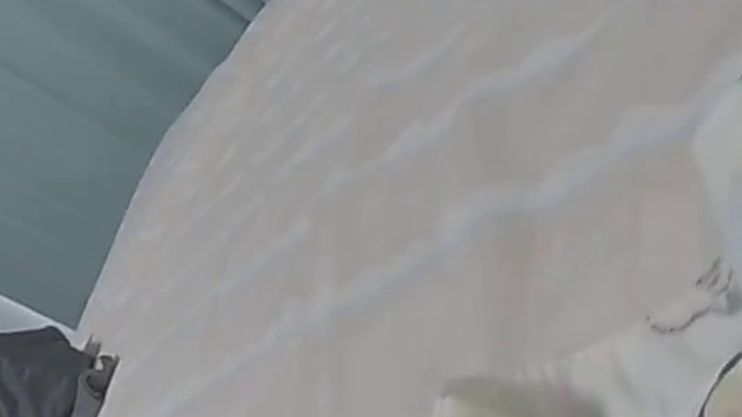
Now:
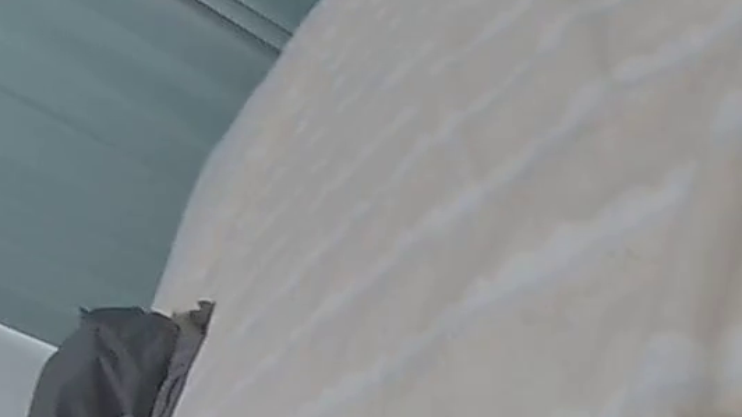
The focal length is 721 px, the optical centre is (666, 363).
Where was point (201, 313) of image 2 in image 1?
[103, 370]
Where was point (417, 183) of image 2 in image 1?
[279, 380]
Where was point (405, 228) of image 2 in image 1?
out of view
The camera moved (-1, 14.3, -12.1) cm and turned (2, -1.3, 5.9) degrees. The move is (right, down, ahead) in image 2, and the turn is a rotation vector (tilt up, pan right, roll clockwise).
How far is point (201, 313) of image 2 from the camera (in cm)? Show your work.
Same point in image 1: (103, 370)
Lens distortion: too large to triangulate
Depth ≈ 72.4 cm
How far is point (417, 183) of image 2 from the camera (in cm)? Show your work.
Same point in image 1: (279, 380)
Lens distortion: too large to triangulate
Depth ≈ 41.6 cm
